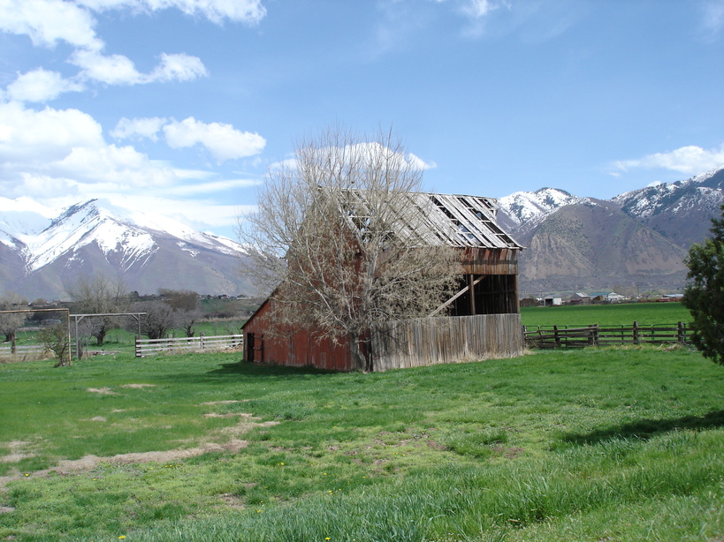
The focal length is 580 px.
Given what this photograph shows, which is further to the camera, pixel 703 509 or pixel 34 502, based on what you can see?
pixel 34 502

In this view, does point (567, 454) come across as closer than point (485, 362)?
Yes

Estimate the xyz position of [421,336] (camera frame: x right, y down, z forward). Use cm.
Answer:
(262, 291, 2575)

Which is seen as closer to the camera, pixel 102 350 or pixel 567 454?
pixel 567 454

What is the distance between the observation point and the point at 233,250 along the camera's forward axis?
28578 mm

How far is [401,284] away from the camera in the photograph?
2461cm

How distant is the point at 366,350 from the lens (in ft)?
82.2

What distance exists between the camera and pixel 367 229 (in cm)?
2480

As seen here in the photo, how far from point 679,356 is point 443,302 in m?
10.2

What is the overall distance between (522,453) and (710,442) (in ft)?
9.21

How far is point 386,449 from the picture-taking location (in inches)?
406

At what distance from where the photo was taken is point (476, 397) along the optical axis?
1603 cm

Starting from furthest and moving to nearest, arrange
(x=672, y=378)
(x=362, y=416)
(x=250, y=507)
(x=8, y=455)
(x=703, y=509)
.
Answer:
(x=672, y=378) > (x=362, y=416) > (x=8, y=455) > (x=250, y=507) > (x=703, y=509)

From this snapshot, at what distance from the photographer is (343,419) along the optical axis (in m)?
13.3

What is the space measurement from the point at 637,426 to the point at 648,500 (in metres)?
6.19

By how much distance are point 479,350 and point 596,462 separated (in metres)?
20.8

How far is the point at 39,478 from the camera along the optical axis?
913cm

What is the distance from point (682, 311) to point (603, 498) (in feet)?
219

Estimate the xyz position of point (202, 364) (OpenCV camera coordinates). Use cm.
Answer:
(-915, 537, 3350)

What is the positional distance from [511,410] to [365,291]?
1093 cm

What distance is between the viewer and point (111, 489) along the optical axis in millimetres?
8328

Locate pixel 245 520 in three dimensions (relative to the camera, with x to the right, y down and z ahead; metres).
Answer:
(-1.19, 2.55, 5.94)

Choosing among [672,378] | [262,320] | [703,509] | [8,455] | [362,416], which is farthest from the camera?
[262,320]
